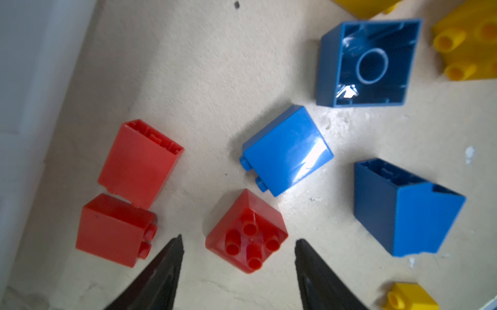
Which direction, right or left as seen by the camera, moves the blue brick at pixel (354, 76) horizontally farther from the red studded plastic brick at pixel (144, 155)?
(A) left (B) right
B
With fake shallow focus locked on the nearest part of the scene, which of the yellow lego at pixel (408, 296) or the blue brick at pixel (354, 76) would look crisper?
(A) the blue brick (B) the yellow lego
A
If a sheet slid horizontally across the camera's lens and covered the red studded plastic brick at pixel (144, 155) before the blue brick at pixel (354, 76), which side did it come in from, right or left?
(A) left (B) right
A
